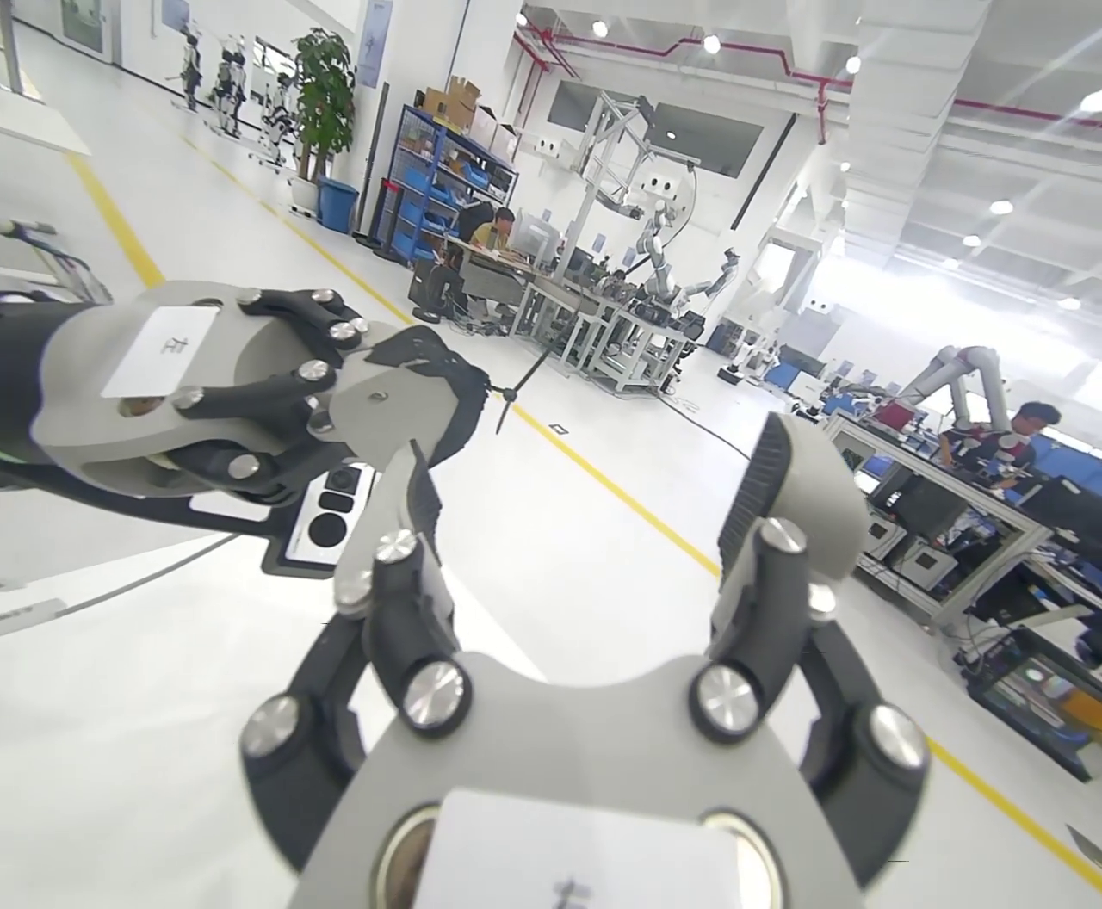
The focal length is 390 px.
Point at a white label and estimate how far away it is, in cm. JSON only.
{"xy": [499, 850], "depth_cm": 4.2}
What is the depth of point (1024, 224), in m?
4.530
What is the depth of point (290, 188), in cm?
451.2
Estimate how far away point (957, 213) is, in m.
4.982
